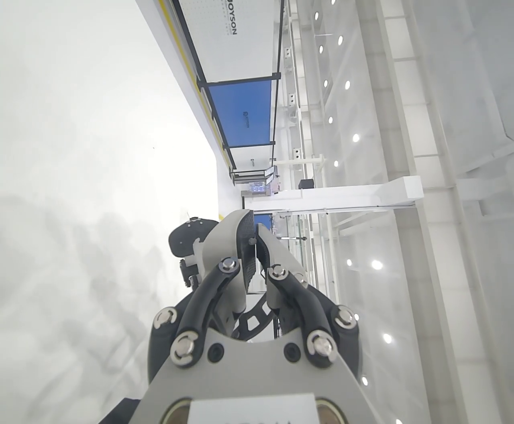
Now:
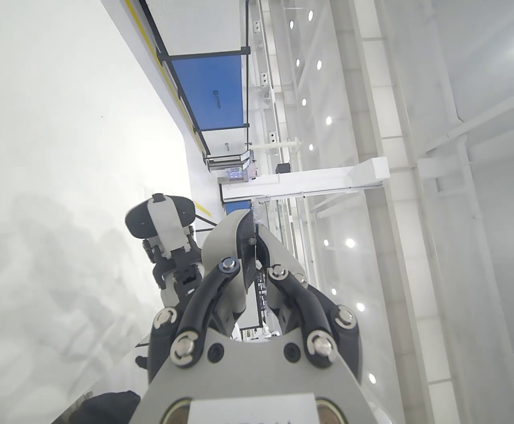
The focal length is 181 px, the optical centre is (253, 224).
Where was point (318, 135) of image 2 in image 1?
[344, 152]
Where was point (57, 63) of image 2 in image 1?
[120, 104]
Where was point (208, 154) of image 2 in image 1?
[234, 169]
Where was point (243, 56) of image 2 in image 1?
[273, 81]
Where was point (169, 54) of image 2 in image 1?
[207, 81]
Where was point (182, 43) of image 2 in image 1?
[217, 70]
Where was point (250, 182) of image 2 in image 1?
[272, 197]
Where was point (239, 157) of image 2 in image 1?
[263, 172]
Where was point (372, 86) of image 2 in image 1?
[404, 104]
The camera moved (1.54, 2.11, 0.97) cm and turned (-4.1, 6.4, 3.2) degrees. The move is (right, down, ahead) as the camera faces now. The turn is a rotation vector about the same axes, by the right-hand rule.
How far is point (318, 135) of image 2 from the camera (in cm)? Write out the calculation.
In image 1: (344, 152)
Lens distortion: small
Corrected for the turn = (344, 152) rotated by (4.1, -6.4, -3.2) degrees = (318, 136)
Disparity in y = 136 - 135 = 1 px, too small to triangulate
Estimated depth ~ 421.5 cm
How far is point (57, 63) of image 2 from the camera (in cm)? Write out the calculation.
In image 1: (120, 104)
Lens distortion: too large to triangulate
Estimated depth ~ 20.2 cm
